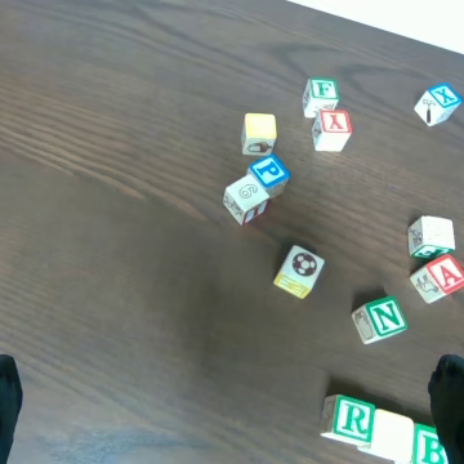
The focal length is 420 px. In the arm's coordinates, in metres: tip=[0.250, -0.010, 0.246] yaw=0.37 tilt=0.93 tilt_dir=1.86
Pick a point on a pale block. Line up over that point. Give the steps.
Pale block: at (246, 197)
Where the gripper would land: (182, 424)
Gap right in the image ~ 0.048 m
Gap up in the image ~ 0.187 m
Image right, in the arm's axes = (cos(yaw), sin(yaw)) = (cos(0.37), sin(0.37)) = (0.932, 0.362)
Image up, in the arm's axes = (-sin(yaw), cos(yaw)) = (-0.362, 0.932)
Move = gap right * image right + gap up * image up = 0.048 * (0.932, 0.362) + 0.187 * (-0.362, 0.932) = (-0.023, 0.192) m
New position = tip + move = (0.250, -0.010) + (-0.023, 0.192) = (0.227, 0.182) m
Length of the move = sqrt((-0.023)**2 + 0.192**2) = 0.193 m
Lined up already (within 0.02 m)? 0.193 >= 0.02, so no
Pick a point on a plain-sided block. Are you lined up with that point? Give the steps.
Plain-sided block: at (429, 231)
Where the gripper would land: (182, 424)
Gap right in the image ~ 0.216 m
Gap up in the image ~ 0.163 m
Image right, in the arm's axes = (cos(yaw), sin(yaw)) = (cos(0.37), sin(0.37)) = (0.932, 0.362)
Image up, in the arm's axes = (-sin(yaw), cos(yaw)) = (-0.362, 0.932)
Move = gap right * image right + gap up * image up = 0.216 * (0.932, 0.362) + 0.163 * (-0.362, 0.932) = (0.142, 0.230) m
New position = tip + move = (0.250, -0.010) + (0.142, 0.230) = (0.392, 0.220) m
Length of the move = sqrt(0.142**2 + 0.230**2) = 0.270 m
Lined up (within 0.02 m)? 0.270 >= 0.02, so no
